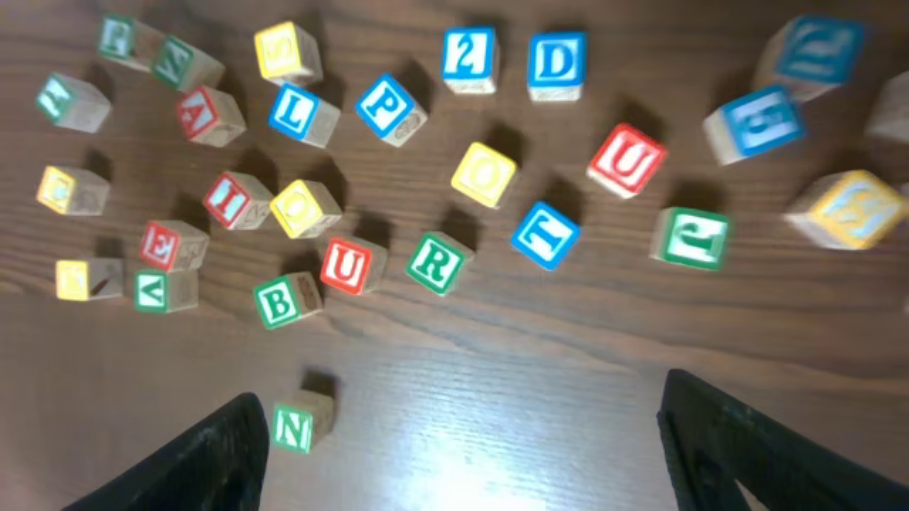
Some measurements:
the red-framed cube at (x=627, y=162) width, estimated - 3.2 centimeters
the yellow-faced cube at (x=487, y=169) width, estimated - 3.1 centimeters
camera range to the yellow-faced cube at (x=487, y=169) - 27.1 centimeters
